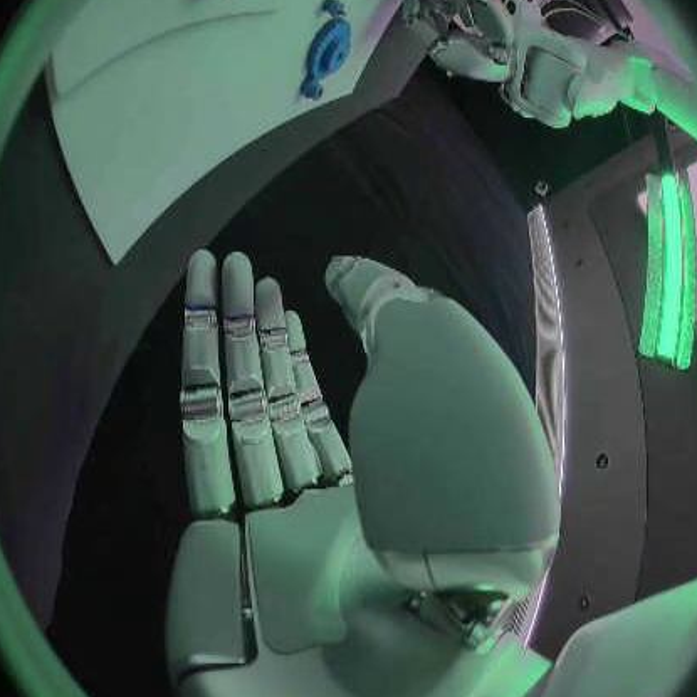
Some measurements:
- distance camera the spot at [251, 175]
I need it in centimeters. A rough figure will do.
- About 24 centimeters.
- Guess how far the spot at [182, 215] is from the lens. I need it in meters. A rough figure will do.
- Roughly 0.17 meters from the viewpoint.
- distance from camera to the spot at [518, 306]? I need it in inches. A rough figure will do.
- The spot at [518, 306] sits about 50 inches away.
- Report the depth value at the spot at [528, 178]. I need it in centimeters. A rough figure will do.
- I'd estimate 189 centimeters.
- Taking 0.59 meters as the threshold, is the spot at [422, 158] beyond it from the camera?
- yes
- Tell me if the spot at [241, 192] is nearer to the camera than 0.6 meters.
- yes
